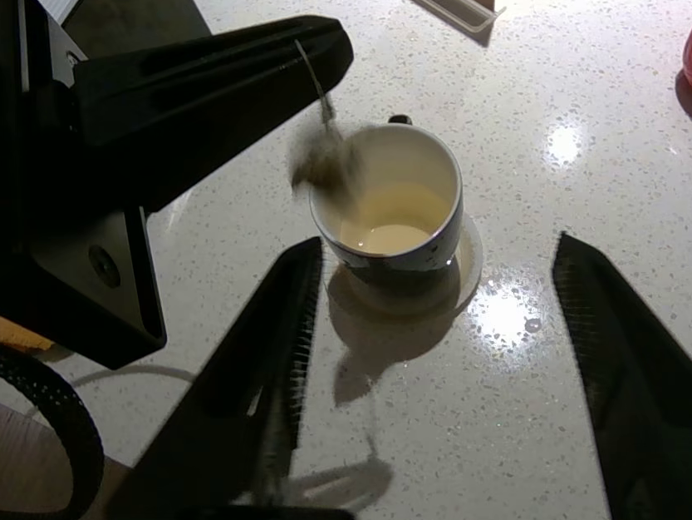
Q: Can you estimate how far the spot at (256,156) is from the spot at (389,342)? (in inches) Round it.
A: ~8 in
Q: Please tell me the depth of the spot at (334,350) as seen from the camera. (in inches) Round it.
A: ~15 in
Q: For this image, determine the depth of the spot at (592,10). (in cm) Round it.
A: ~45 cm
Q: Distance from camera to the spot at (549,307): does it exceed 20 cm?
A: yes
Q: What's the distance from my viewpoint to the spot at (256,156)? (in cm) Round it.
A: ~48 cm
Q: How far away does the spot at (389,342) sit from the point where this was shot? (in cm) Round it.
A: ~38 cm
